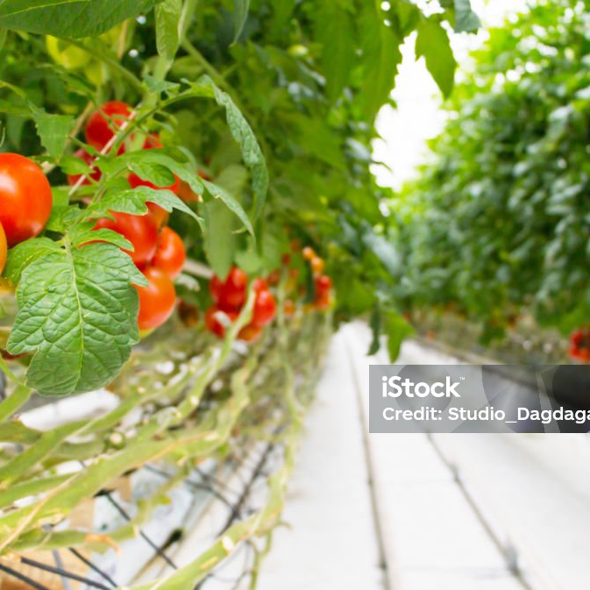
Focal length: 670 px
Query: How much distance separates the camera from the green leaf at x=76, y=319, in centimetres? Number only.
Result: 33.6
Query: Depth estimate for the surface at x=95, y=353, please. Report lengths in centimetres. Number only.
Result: 34.0
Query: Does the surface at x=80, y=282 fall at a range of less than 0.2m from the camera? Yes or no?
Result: no
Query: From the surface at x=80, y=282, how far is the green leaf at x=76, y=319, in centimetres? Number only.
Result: 1.9
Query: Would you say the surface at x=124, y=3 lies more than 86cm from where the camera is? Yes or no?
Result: no
